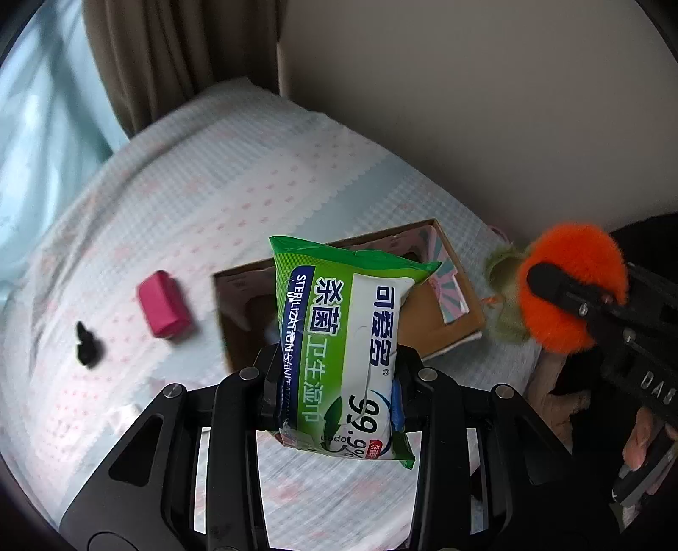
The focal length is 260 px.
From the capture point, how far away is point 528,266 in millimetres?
99

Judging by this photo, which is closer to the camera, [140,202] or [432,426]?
[432,426]

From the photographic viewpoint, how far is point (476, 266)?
0.456m

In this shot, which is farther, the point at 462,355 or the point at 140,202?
the point at 140,202

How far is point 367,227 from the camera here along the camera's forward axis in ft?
1.507

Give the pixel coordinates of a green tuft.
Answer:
(504, 288)

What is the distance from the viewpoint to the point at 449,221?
495mm

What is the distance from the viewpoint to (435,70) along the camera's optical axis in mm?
407

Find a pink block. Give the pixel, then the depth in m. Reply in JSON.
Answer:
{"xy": [163, 310], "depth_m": 0.324}

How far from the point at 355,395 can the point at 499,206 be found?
61.7 centimetres

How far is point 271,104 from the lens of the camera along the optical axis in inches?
23.12

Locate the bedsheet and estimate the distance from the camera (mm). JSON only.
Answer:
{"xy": [212, 191], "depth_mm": 456}

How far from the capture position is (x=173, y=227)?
41.7 centimetres

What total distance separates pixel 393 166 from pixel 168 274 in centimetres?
49.6

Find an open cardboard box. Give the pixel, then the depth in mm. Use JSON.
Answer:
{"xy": [449, 314], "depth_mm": 341}

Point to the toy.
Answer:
[571, 249]

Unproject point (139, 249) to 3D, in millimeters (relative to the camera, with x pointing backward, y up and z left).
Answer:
(-392, 25, 386)

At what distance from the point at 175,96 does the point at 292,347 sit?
80.9cm

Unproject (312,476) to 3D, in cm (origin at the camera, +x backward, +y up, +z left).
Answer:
(-28.1, -30.8, 4.0)

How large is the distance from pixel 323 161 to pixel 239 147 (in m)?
0.194

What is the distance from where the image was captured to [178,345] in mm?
342

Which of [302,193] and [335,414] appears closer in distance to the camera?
[335,414]
